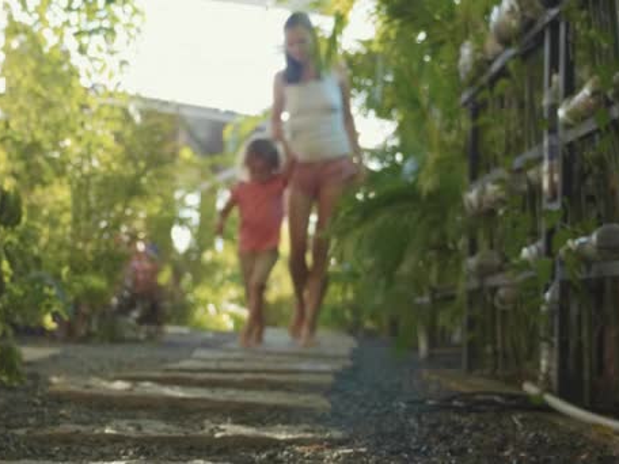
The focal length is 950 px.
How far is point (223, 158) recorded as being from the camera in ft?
26.9

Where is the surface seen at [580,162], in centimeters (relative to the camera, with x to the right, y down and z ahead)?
(59, -15, 208)

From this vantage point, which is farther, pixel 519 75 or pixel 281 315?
pixel 281 315

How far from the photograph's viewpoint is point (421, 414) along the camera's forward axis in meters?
2.21

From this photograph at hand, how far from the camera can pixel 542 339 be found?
86.5 inches

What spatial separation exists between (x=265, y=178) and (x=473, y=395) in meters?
2.94

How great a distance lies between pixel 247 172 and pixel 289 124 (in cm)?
60

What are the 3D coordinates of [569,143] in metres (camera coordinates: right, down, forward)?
(0.57, -0.19, 2.09)

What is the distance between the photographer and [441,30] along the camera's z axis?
286cm

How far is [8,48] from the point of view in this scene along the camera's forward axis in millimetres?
3154

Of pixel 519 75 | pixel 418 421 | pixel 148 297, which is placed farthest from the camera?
pixel 148 297

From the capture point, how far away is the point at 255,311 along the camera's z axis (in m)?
4.72

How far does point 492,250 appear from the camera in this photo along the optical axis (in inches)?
113

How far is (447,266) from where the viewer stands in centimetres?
353

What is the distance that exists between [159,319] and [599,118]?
15.8 ft

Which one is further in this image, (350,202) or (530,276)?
(350,202)

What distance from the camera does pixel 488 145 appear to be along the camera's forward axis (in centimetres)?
300

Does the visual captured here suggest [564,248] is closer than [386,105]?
Yes

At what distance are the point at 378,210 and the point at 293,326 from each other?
1.88 metres

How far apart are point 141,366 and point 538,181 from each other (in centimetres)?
175

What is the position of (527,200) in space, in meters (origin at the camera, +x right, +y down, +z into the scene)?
(0.58, -0.09, 2.56)

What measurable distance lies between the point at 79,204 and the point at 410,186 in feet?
8.18

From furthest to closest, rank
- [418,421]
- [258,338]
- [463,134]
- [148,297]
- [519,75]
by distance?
[148,297]
[258,338]
[463,134]
[519,75]
[418,421]
